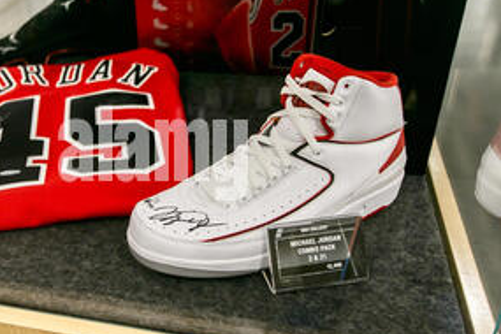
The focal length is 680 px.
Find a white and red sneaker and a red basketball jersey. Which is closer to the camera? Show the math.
White and red sneaker: at (280, 174), depth ~ 71.4 cm
Red basketball jersey: at (53, 141), depth ~ 86.8 cm
Comparison: 71.4 < 86.8
Closer: white and red sneaker
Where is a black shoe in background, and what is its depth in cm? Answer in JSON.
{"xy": [71, 25], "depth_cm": 114.7}
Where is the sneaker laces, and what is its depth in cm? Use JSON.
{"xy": [269, 145], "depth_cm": 74.3}
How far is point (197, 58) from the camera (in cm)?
113.8
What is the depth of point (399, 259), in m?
0.722
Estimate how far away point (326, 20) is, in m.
0.805
